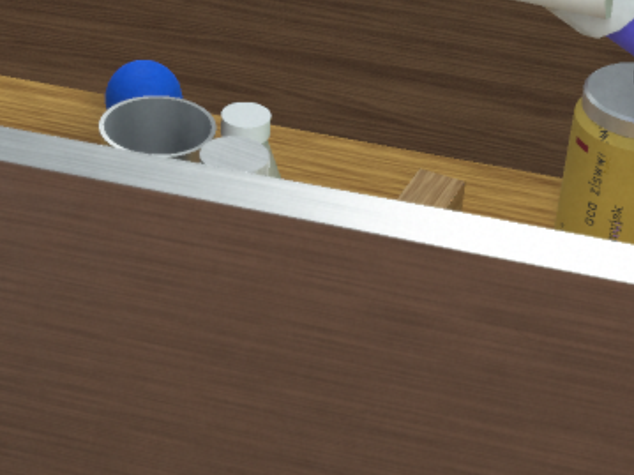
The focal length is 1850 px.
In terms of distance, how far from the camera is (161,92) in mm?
1334

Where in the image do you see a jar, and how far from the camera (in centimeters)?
(627, 165), 117.4 centimeters

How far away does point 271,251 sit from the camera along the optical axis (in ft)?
1.963

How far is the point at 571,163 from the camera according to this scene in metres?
1.210

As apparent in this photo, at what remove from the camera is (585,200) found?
3.951 ft

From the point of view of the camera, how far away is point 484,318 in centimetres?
59.2

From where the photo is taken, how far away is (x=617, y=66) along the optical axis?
47.82 inches

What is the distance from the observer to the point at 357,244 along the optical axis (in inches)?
23.17

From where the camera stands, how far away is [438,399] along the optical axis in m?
0.615
